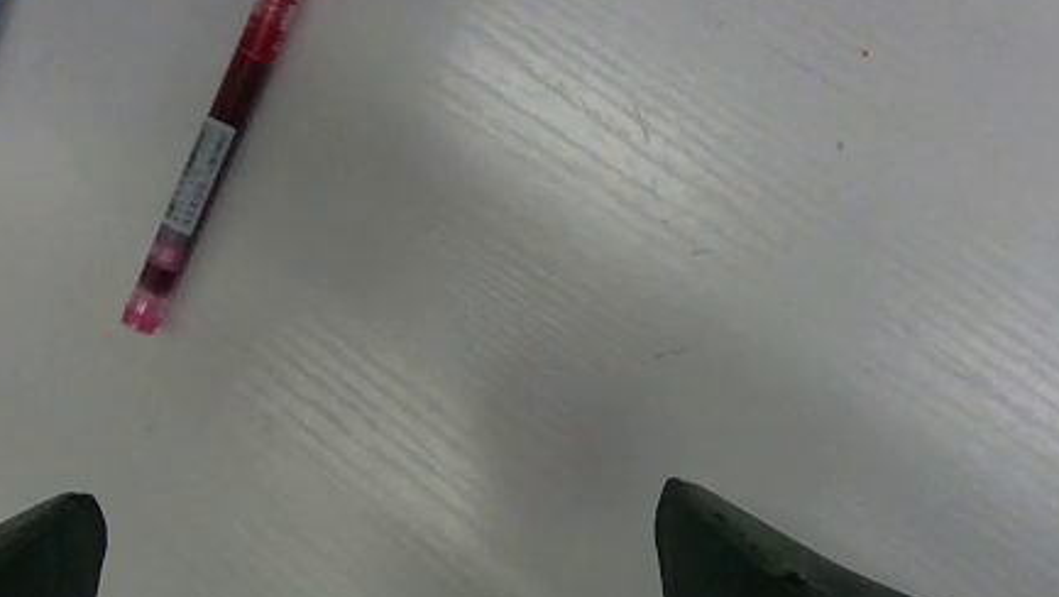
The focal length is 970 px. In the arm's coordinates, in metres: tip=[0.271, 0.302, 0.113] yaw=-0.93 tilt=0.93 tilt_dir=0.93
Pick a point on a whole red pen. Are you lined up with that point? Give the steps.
Whole red pen: at (218, 121)
Where the gripper would land if it went straight down: (517, 467)
Gap right in the picture ≈ -0.075 m
Gap up in the picture ≈ 0.087 m
Picture right, in the arm's axes = (cos(yaw), sin(yaw)) = (cos(-0.93), sin(-0.93)) = (0.598, -0.802)
Picture up, in the arm's axes = (-sin(yaw), cos(yaw)) = (0.802, 0.598)
Move = gap right * picture right + gap up * picture up = -0.075 * (0.598, -0.802) + 0.087 * (0.802, 0.598) = (0.025, 0.112) m
Target = tip + move = (0.271, 0.302) + (0.025, 0.112) = (0.296, 0.414) m
Length of the move = sqrt(0.025^2 + 0.112^2) = 0.115 m
Lined up (within 0.02 m)? 0.115 >= 0.02, so no
